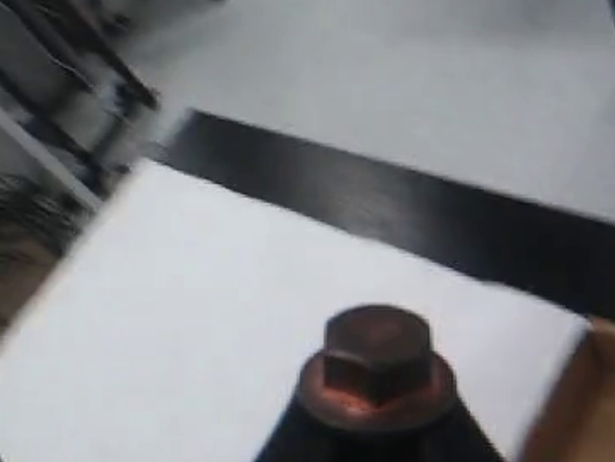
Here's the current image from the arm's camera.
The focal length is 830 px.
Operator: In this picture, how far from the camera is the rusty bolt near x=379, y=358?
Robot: 9.5 cm
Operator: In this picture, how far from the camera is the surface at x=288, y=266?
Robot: 68.5 cm
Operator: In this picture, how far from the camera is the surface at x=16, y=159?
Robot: 251.8 cm
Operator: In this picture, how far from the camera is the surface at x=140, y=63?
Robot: 255.5 cm
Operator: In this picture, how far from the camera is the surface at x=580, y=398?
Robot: 48.3 cm
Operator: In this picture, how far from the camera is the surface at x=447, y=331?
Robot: 57.2 cm
